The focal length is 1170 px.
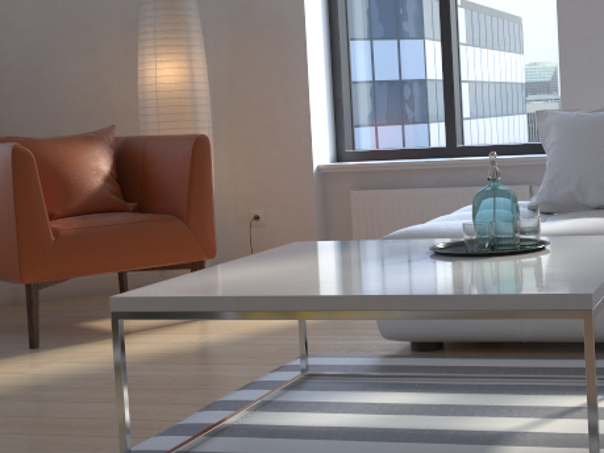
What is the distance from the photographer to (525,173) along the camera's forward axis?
5.77 metres

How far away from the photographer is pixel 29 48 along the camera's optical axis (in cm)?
592

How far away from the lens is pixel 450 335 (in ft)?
13.0

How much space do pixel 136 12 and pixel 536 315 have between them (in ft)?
13.8

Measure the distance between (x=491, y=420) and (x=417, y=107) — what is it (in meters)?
3.44

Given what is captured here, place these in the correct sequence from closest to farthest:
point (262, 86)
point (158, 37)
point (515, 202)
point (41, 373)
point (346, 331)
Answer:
point (515, 202) → point (41, 373) → point (346, 331) → point (158, 37) → point (262, 86)

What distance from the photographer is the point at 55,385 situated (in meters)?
3.97

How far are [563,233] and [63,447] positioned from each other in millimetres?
1697

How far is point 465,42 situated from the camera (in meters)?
6.14

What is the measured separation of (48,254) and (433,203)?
204 centimetres

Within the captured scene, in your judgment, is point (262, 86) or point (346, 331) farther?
point (262, 86)

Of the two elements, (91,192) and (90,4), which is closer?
(91,192)

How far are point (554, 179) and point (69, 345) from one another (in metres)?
1.99

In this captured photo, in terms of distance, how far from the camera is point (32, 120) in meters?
5.95

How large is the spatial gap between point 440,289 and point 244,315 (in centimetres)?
43

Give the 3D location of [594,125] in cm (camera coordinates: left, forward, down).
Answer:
(-112, 439, -39)

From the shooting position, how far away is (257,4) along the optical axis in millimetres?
6068

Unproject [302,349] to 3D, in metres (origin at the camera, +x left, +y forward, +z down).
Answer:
(0.00, 3.72, 0.39)

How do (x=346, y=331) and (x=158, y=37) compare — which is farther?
(x=158, y=37)

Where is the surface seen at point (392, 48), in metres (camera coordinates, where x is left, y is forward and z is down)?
(-0.49, 6.30, -0.97)

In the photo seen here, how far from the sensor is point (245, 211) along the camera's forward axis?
6.21m

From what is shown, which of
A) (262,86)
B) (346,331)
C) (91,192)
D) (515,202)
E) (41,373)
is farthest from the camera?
(262,86)

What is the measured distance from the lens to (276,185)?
6.13 m
